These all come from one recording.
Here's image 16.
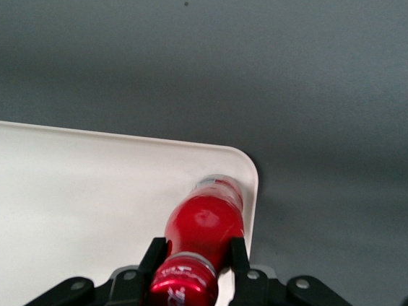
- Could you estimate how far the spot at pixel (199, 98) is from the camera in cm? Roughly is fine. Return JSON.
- {"estimate_cm": 29}
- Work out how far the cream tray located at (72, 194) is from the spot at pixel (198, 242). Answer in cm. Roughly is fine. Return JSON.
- {"estimate_cm": 21}
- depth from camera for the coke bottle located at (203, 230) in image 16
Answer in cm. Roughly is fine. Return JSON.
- {"estimate_cm": 14}
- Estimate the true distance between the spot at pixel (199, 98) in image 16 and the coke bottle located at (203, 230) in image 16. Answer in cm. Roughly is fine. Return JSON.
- {"estimate_cm": 18}
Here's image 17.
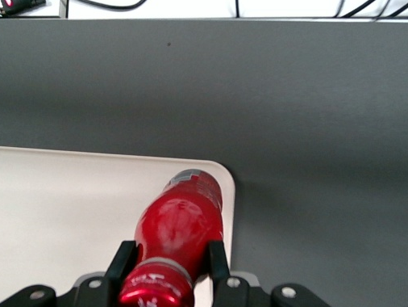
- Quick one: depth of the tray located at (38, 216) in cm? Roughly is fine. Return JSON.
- {"estimate_cm": 39}
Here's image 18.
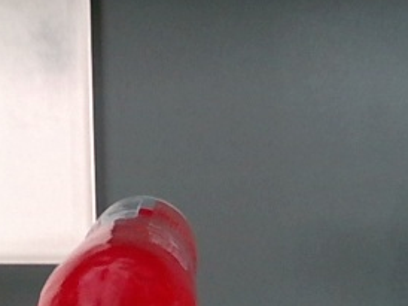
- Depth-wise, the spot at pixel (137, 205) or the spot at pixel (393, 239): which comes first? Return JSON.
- {"estimate": "spot at pixel (137, 205)"}
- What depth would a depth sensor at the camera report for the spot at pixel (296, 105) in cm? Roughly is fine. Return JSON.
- {"estimate_cm": 53}
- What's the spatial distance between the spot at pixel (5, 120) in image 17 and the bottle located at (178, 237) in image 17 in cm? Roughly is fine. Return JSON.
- {"estimate_cm": 37}
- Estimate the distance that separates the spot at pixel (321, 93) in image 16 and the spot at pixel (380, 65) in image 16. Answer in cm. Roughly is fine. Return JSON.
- {"estimate_cm": 7}
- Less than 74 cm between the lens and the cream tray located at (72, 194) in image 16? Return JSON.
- {"estimate": true}
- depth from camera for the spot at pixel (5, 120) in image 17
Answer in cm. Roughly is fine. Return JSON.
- {"estimate_cm": 40}
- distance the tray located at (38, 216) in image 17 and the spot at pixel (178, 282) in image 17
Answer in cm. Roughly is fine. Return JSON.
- {"estimate_cm": 35}
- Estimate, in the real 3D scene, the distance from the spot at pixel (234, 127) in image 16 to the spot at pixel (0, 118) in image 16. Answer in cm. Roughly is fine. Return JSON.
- {"estimate_cm": 25}
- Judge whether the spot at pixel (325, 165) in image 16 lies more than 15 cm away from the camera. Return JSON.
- {"estimate": true}
